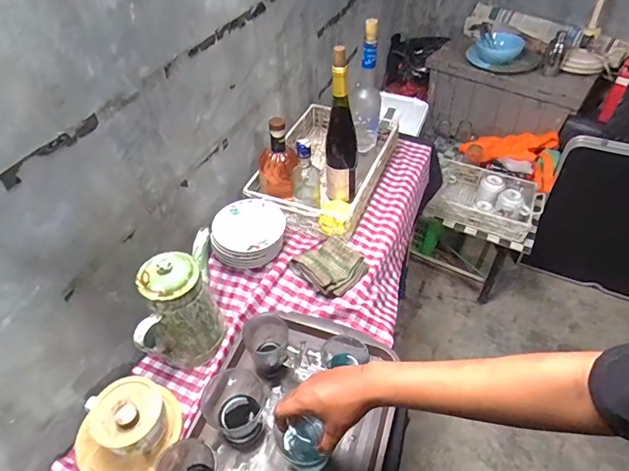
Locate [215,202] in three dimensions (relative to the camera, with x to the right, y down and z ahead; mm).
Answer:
(-209, -70, 895)

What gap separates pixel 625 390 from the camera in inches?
12.78

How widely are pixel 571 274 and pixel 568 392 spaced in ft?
5.610

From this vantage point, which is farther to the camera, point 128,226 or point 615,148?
point 615,148

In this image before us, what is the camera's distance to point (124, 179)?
0.649 m

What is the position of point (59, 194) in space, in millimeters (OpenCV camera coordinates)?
(-329, -53, 545)

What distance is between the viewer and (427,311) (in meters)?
1.734

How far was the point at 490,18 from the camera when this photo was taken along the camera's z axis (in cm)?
180.5

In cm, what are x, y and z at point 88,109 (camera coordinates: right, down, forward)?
(-29.5, -16.5, 55.1)

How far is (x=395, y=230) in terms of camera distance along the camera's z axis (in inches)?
38.33

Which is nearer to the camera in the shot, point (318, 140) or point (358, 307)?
point (358, 307)

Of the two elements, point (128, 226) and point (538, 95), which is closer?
point (128, 226)

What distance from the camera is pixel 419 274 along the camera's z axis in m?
1.861

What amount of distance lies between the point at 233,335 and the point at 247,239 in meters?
0.191

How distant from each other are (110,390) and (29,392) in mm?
103

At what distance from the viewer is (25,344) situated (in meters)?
0.566

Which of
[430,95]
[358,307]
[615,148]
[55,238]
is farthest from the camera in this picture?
[430,95]

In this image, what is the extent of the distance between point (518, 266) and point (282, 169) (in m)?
1.428

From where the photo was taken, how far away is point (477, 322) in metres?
1.726

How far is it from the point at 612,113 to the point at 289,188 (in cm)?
136.7

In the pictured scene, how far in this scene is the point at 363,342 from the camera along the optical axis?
30.78 inches

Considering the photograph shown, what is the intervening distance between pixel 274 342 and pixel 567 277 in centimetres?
161.2

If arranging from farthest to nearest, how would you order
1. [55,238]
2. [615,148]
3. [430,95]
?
1. [430,95]
2. [615,148]
3. [55,238]
